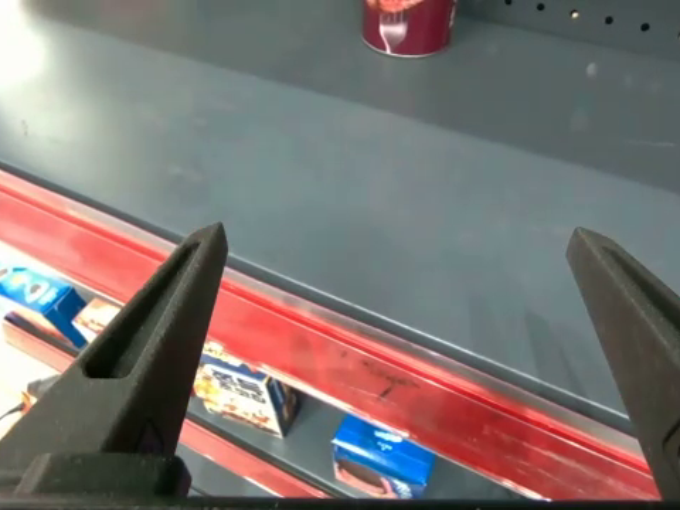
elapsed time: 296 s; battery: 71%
Question: Quick sanity check: the spot at pixel column 598, row 99 more than 0.52 m out from the camera? Yes or no?
Answer: no

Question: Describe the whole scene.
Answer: Two dark gripper fingers reach in over a mostly empty grey shelf with a red front edge. A dark red can with a fork pictured on it stands near the back of the shelf. Below, a few blue and printed boxes sit on a lower shelf.

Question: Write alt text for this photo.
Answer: A gripper's view of a grey store-style shelf with a red edge, a dark red can and boxes below.

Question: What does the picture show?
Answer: It shows a gripper in front of grey shelving with red edges, holding a can on the upper level and several boxes on the lower one.

Question: Tell me: the shelf seen at column 485, row 184 or the spot at pixel column 152, row 24, which is nearer the camera? Reply in plain English.
Answer: the shelf seen at column 485, row 184

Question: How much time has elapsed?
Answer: 296 seconds

Question: Work out how far the spot at pixel column 75, row 425 is from the camera's viewpoint. Reply in plain English.
Answer: That's 0.069 m.

